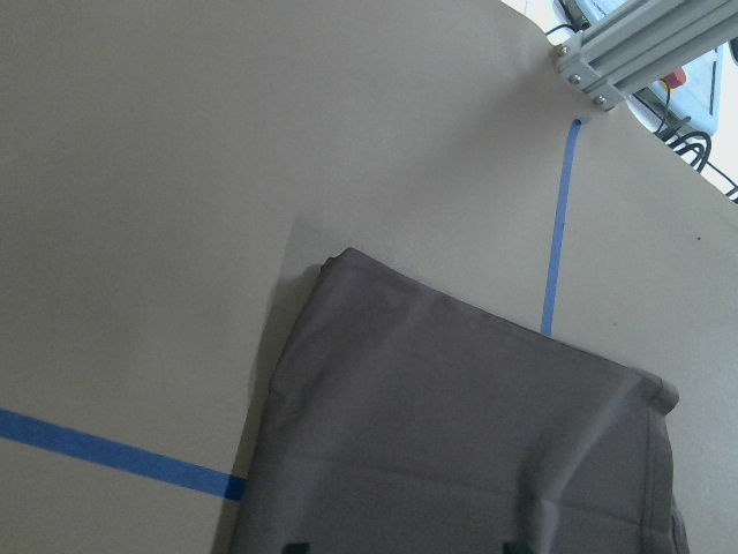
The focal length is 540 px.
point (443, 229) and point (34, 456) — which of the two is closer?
point (34, 456)

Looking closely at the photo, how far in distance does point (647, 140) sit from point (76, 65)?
481 mm

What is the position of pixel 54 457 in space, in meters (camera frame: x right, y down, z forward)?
(-0.127, 0.072, 0.216)

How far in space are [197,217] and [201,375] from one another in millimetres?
78

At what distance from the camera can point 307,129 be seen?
0.32 metres

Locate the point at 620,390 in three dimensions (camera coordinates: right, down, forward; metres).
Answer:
(0.191, 0.084, 0.408)

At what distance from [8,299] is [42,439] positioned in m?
0.06

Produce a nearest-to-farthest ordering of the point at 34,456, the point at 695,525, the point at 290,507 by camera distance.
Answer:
the point at 34,456
the point at 290,507
the point at 695,525

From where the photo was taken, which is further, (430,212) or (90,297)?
(430,212)

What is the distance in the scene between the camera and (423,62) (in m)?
0.38

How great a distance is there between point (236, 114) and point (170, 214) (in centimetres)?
7.0

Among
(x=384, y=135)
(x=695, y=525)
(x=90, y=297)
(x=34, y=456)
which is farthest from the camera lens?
(x=695, y=525)

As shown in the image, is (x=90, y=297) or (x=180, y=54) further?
(x=180, y=54)

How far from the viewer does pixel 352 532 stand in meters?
0.27

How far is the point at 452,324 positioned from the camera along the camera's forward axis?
33.7cm

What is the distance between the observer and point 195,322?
0.842 ft

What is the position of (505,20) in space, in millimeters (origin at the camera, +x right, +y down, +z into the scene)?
(111, -212, 436)

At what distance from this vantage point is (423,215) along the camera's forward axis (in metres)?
0.35

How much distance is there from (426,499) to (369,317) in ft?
0.35

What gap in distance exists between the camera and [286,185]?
29.9 centimetres

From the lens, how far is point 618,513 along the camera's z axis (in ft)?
1.24

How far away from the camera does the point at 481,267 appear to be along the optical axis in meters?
0.36

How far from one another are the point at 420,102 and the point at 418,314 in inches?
5.87
